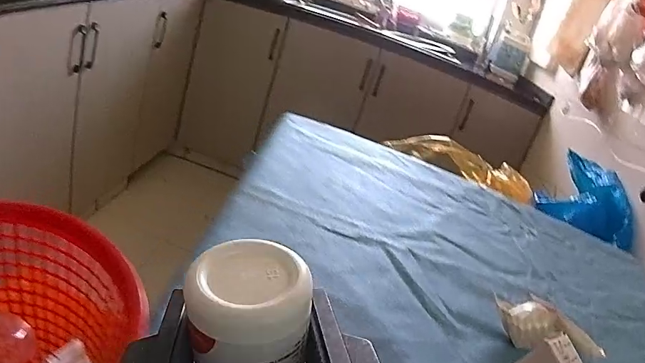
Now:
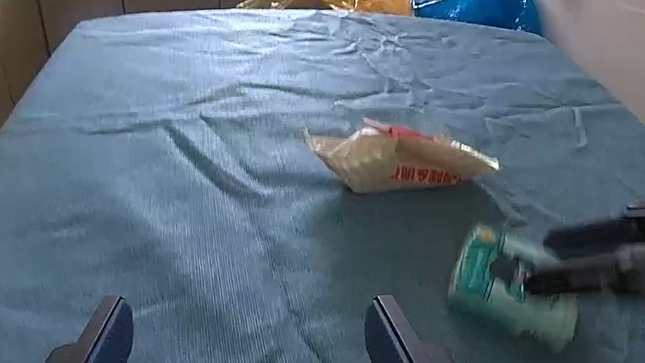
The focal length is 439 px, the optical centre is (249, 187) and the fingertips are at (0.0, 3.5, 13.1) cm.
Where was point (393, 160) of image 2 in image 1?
[550, 331]
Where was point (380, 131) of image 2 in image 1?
[547, 308]
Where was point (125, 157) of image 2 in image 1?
[355, 261]
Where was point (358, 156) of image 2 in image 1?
[532, 322]
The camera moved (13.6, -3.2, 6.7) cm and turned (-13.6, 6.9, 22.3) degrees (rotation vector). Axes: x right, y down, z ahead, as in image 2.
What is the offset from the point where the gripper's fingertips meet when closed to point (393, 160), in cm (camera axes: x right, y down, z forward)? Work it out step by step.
Match in image 1: (550, 331)
Lens distortion: too large to triangulate
Estimated depth ~ 25.7 cm
Right of the camera ~ 8.8 cm
Down from the camera ~ -1.7 cm
From the fingertips = (right, down, depth) - fingertips = (8.8, -1.7, 25.7) - (0.0, 3.5, 13.1) = (8.8, -5.2, 12.6) cm
Would the fingertips close on that exact spot? no
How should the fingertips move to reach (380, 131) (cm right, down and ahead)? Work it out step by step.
Match in image 1: (547, 308)
Lens distortion: too large to triangulate
Estimated depth ~ 25.7 cm
Right of the camera ~ 8.0 cm
Down from the camera ~ -3.4 cm
From the fingertips = (right, down, depth) - fingertips = (8.0, -3.4, 25.7) - (0.0, 3.5, 13.1) = (8.0, -6.9, 12.6) cm
Would the fingertips close on that exact spot? no
